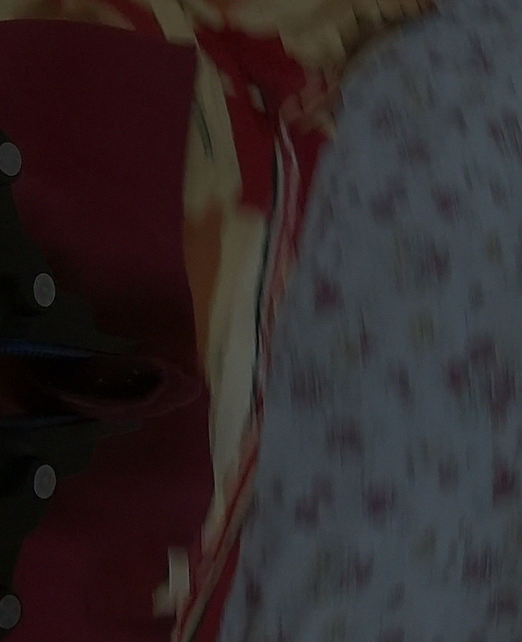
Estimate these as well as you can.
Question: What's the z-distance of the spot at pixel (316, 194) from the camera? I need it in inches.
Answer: Around 15.0 in.

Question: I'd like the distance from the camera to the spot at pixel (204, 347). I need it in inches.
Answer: Around 12.2 in.

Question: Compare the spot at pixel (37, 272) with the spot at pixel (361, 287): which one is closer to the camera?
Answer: The spot at pixel (37, 272).

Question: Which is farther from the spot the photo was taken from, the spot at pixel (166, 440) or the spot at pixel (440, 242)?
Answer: The spot at pixel (440, 242).

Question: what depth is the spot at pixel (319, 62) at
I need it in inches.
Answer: Around 14.4 in.

